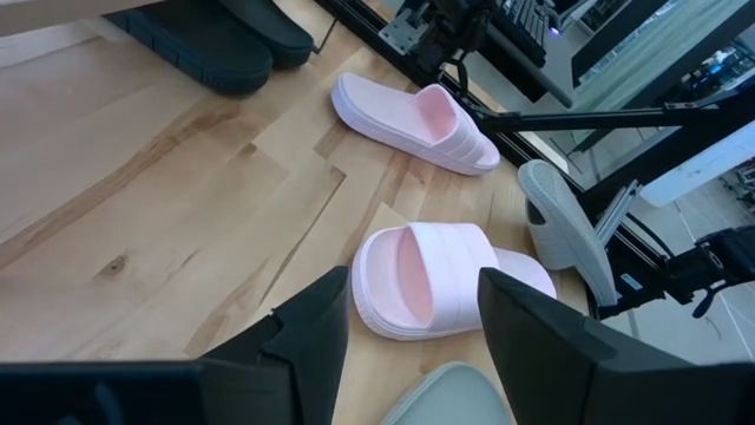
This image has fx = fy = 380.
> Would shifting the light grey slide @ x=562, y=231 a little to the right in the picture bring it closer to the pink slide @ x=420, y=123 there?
No.
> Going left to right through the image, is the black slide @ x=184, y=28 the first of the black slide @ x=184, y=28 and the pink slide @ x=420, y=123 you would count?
Yes.
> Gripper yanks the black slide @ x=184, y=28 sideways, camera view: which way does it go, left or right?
Right.
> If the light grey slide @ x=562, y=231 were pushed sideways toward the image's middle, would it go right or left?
Left.
